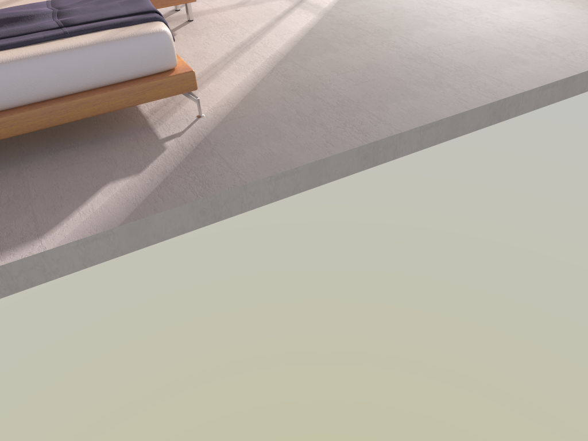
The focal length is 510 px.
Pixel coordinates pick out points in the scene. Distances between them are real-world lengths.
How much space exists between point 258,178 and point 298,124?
617 millimetres

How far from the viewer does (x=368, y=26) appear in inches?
176

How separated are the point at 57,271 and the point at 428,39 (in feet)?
10.8

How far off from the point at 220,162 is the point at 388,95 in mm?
1276

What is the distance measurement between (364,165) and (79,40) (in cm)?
174

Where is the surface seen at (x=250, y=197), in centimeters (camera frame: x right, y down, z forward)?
(-23, -12, 270)

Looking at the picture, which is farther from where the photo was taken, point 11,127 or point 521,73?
point 521,73

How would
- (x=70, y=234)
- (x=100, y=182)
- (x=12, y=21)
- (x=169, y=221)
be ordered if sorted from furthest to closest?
(x=12, y=21)
(x=100, y=182)
(x=169, y=221)
(x=70, y=234)

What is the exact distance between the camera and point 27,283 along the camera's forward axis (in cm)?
235

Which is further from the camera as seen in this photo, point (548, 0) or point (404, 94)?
point (548, 0)

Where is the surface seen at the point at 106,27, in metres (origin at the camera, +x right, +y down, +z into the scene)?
(-1.08, -1.11, 2.93)

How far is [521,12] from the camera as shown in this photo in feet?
15.0

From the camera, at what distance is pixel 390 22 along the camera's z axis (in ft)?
14.9

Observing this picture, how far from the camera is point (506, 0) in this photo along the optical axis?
4.85 metres

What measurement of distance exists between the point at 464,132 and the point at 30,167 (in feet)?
8.62

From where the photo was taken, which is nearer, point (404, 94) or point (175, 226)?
point (175, 226)

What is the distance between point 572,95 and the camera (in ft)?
11.8

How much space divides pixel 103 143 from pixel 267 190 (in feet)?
3.59

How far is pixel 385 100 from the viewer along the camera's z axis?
3.32m

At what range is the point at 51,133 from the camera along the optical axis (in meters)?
3.19

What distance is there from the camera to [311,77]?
367 centimetres

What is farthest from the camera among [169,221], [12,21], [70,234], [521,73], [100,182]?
[521,73]

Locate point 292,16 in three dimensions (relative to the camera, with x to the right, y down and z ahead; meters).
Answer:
(-0.01, -1.92, 4.80)
